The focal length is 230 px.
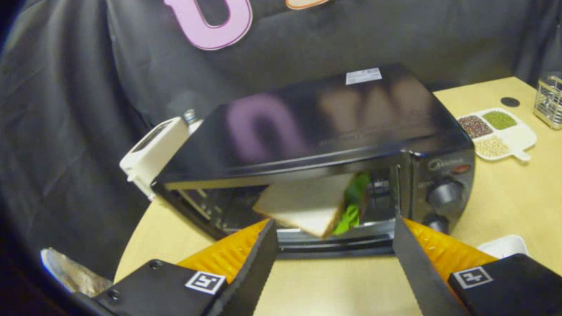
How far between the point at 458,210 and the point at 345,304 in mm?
189

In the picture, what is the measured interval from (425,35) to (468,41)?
0.132 m

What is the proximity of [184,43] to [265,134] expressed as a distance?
607mm

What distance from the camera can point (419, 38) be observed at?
1.406 ft

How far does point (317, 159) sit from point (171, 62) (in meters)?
0.726

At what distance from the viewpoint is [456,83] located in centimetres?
48.2

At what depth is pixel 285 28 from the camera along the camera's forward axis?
50.9 cm

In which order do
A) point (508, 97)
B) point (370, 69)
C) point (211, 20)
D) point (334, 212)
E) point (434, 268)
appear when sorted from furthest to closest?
1. point (211, 20)
2. point (508, 97)
3. point (370, 69)
4. point (334, 212)
5. point (434, 268)

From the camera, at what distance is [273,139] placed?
0.745ft

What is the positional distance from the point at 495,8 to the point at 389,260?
28.73 inches

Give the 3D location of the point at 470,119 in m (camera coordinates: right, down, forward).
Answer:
(0.386, -0.082, 0.359)

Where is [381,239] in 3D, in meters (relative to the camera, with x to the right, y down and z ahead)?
(0.114, 0.118, 0.250)

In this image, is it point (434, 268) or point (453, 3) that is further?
point (453, 3)

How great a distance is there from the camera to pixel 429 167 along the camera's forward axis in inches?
5.68

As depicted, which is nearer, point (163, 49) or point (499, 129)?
point (499, 129)

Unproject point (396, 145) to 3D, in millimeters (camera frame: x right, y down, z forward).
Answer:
(84, -9, 155)

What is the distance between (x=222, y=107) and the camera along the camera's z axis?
37.2cm

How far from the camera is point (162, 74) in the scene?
0.694m

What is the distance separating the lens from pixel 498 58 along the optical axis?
1.243 feet

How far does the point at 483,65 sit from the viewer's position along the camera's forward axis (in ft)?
1.354

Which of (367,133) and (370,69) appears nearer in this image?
(367,133)

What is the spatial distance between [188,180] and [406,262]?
0.205 metres

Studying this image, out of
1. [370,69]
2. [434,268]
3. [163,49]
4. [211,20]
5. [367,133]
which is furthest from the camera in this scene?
[163,49]
